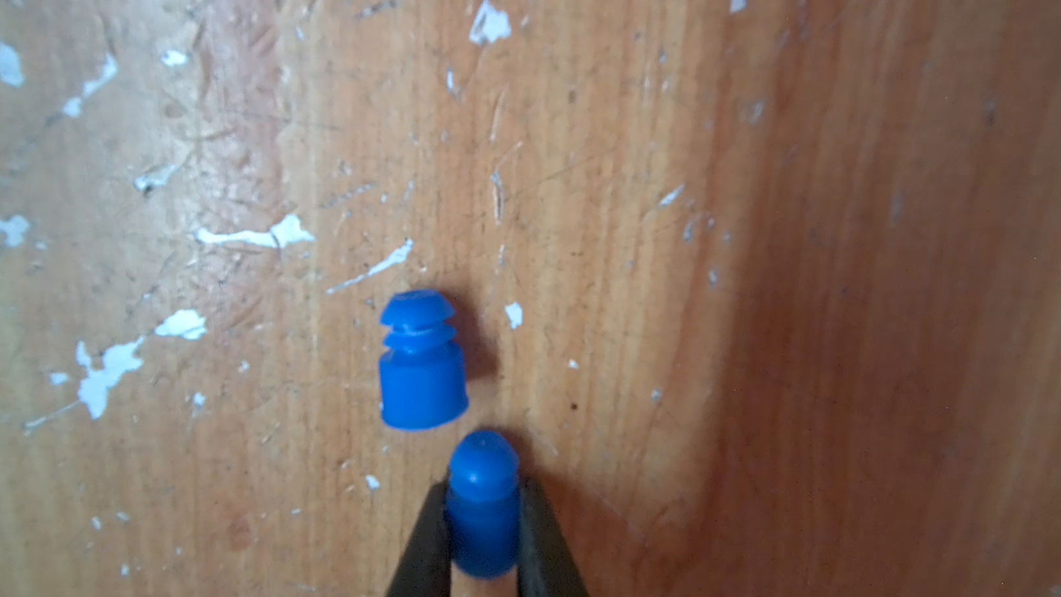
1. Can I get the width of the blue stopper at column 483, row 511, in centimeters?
1.5 cm
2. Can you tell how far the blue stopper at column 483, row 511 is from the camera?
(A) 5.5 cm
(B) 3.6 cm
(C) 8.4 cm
C
